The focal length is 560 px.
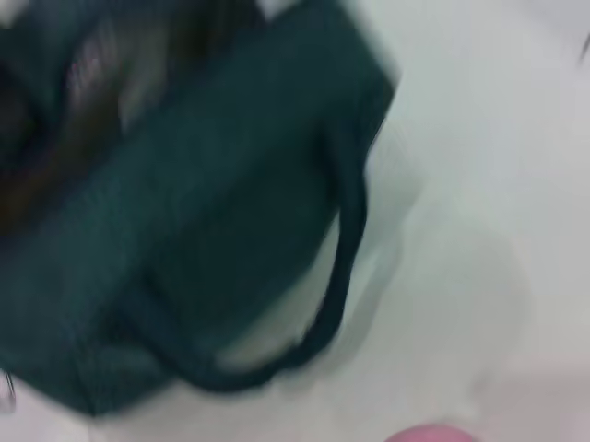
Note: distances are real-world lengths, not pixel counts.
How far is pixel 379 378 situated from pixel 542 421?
3.78 inches

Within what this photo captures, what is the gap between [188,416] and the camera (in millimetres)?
350

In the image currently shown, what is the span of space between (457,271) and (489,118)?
0.123 m

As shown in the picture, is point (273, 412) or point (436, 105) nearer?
point (273, 412)

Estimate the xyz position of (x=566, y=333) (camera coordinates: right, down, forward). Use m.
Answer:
(0.165, 0.069, 0.351)

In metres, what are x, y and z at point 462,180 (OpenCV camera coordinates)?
(0.115, -0.030, 0.401)

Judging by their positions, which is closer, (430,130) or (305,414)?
(305,414)

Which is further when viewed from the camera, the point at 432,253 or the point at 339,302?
the point at 432,253

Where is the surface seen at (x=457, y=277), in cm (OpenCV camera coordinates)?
(10.4, 3.6, 37.3)

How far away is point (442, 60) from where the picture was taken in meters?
0.447

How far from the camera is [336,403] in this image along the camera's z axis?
34.2cm

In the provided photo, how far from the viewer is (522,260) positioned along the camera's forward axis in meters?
0.373

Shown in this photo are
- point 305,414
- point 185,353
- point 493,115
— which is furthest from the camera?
point 493,115

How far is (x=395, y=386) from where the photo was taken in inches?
13.56

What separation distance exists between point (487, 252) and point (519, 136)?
3.68 inches

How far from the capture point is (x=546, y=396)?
335mm

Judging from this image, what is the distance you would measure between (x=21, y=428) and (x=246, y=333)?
15.4 cm

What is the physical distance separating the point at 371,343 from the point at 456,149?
15.7cm

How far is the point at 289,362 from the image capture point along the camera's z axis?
27.3cm

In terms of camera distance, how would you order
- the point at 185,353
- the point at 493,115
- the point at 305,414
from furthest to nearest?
1. the point at 493,115
2. the point at 305,414
3. the point at 185,353

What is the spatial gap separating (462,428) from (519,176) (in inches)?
6.99

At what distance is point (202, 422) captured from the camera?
348 millimetres

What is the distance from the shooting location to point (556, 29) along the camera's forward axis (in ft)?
1.454
